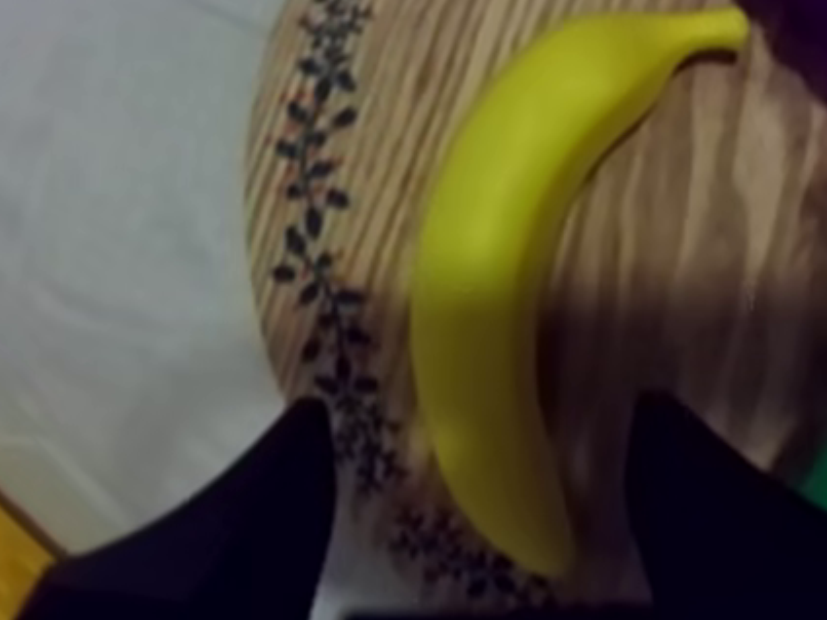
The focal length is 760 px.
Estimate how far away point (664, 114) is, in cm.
21.0
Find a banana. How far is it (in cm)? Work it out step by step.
Pixel: (576, 88)
Endpoints: (459, 505), (623, 13)
Apparent size = sqrt((623 - 459)^2 + (505 - 13)^2) = 519 px
Real size ≈ 13.6 cm
Distance = focal length * real size / apparent size = 760 * 13.6 / 519 = 19.9 cm
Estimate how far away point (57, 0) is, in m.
0.27
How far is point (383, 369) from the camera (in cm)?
22.0
